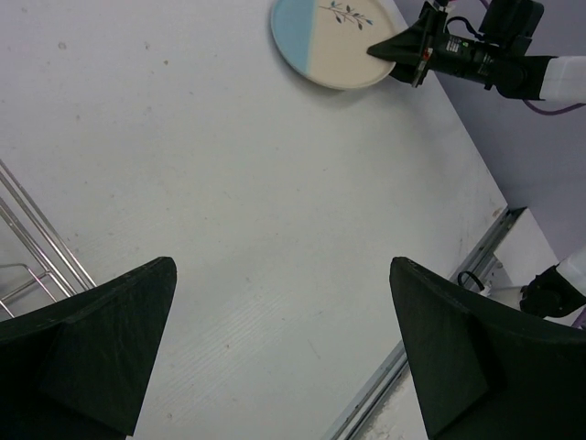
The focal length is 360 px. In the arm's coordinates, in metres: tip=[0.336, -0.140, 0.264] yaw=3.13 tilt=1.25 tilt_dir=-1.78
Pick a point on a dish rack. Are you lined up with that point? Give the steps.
Dish rack: at (48, 269)
Spot straight below the gripper: (162, 309)
Offset right in the picture ≈ -0.105 m
Offset up in the picture ≈ 0.032 m
Picture right, in the arm's axes = (cos(yaw), sin(yaw)) = (cos(3.13), sin(3.13)) = (-1.000, 0.012)
Picture up, in the arm's axes = (-sin(yaw), cos(yaw)) = (-0.012, -1.000)
Move = offset right · picture right + offset up · picture up = -0.105 · (-1.000, 0.012) + 0.032 · (-0.012, -1.000) = (0.105, -0.033) m
Goal = tip + move = (0.336, -0.140) + (0.105, -0.033) = (0.441, -0.173) m
Length of the move = √(0.105² + (-0.033)²) = 0.110 m
Lined up (within 0.02 m)? 0.110 ≥ 0.02, so no
